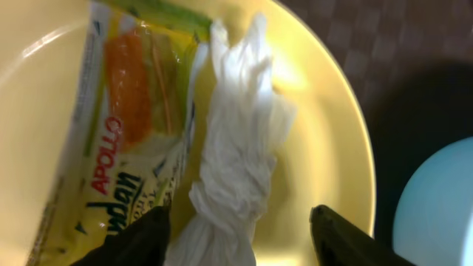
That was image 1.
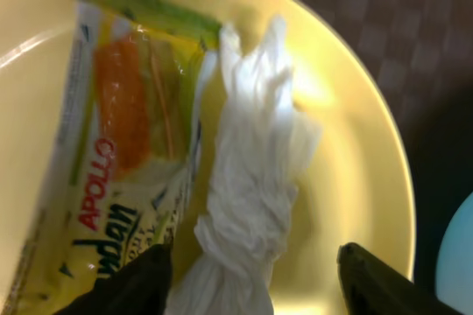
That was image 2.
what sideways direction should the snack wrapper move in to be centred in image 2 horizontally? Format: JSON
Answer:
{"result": "right"}
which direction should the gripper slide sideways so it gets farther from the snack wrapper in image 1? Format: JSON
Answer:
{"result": "right"}
